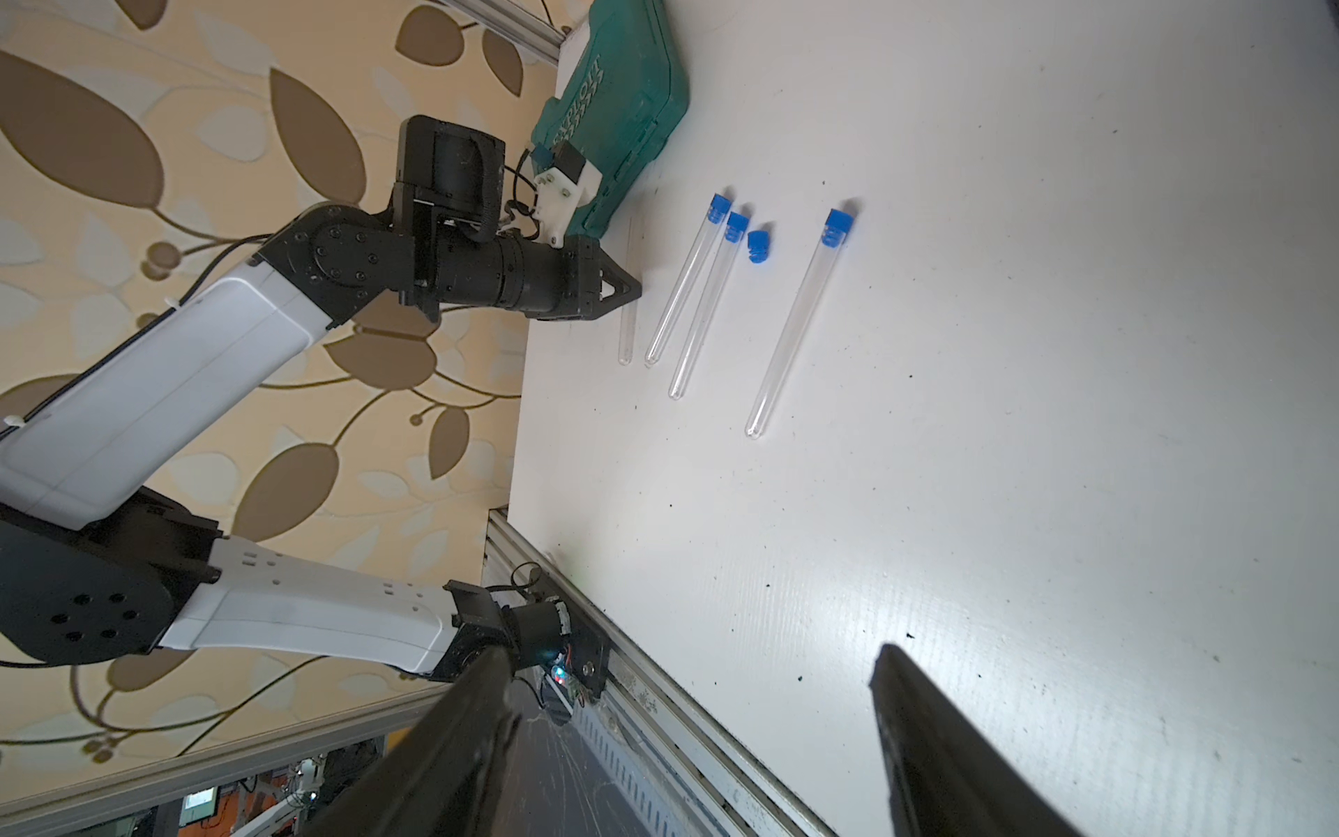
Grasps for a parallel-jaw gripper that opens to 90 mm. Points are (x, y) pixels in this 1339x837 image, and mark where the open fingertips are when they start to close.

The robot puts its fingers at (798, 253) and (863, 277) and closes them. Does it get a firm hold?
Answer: No

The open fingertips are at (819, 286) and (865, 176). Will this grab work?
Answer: Yes

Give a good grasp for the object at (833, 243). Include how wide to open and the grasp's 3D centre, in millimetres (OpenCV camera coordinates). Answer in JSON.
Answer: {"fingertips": [[822, 227], [863, 240]], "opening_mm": 35, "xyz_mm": [108, -109, 313]}

